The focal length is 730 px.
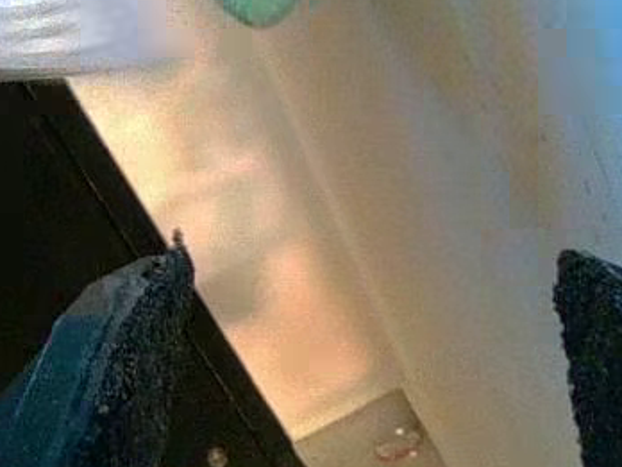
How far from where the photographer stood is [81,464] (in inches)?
2.82

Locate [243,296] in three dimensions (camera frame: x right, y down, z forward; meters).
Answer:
(-0.075, 0.069, 0.819)

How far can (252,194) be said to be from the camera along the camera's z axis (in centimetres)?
76.4

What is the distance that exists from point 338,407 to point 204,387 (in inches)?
6.49

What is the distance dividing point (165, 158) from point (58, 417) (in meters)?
0.677

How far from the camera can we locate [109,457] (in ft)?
0.255

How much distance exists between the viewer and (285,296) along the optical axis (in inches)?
32.51

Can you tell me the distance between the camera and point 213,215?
2.525 ft

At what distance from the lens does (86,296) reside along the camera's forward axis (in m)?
0.093

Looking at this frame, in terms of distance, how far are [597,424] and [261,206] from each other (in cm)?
68.2

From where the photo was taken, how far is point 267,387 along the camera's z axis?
87.3 centimetres

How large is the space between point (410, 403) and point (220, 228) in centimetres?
30.5

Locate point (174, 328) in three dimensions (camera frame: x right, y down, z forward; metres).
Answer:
(-0.019, 0.013, 0.104)

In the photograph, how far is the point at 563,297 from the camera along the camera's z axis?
110 mm

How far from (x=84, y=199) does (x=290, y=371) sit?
0.313m

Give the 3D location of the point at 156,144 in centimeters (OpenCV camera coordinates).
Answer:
(-15.5, -9.0, 72.5)

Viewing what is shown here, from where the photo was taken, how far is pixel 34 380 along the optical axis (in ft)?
0.257
